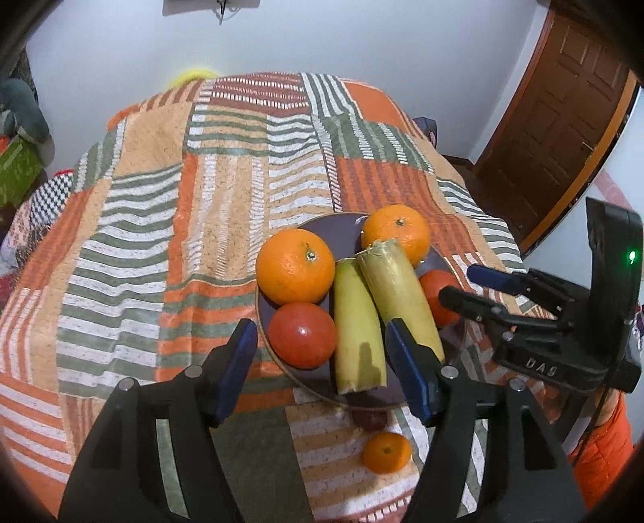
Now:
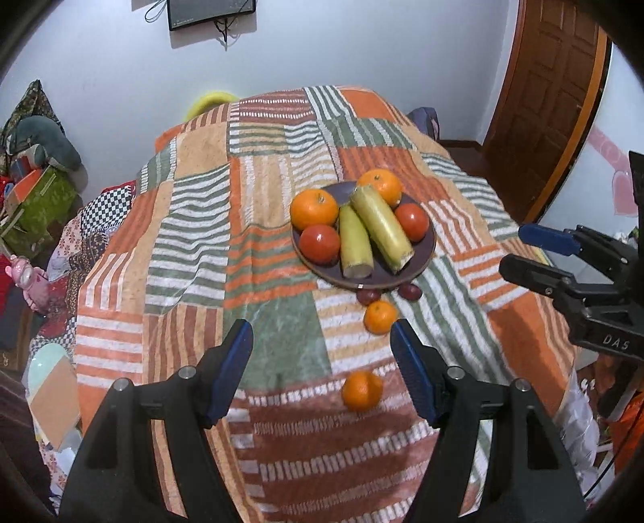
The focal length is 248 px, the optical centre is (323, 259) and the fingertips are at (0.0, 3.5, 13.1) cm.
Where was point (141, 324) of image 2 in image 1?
[58, 406]
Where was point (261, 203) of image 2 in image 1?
[216, 236]
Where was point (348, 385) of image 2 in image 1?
out of view
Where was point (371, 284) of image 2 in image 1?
[378, 404]
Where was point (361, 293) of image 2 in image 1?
[360, 416]
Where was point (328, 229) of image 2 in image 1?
[318, 312]
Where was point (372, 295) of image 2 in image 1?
[376, 419]
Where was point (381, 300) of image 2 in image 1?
[391, 431]
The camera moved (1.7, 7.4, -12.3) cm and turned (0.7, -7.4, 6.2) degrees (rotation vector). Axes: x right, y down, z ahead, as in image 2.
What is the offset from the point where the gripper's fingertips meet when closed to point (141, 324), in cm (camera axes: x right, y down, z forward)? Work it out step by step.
In image 1: (58, 406)
Lens distortion: too large to triangulate
Estimated depth ≈ 23.2 cm
Right of the camera ≈ -21.9 cm
Down from the camera ≈ 7.8 cm
From the fingertips = (right, down, depth) - fingertips = (-21.9, 7.8, 23.2) - (0.0, 3.5, 13.1) = (-21.9, 4.3, 10.1) cm
Would the fingertips close on that exact spot? no
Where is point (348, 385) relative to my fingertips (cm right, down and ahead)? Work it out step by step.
In image 1: out of view, so can't triangulate
Estimated depth ≈ 18.7 cm
Right of the camera ≈ 2.1 cm
Down from the camera ≈ 10.5 cm
From the fingertips = (right, down, depth) - fingertips = (2.1, 10.5, 18.7) - (0.0, 3.5, 13.1) = (2.1, 7.0, 5.6) cm
Would the fingertips close on that exact spot? no
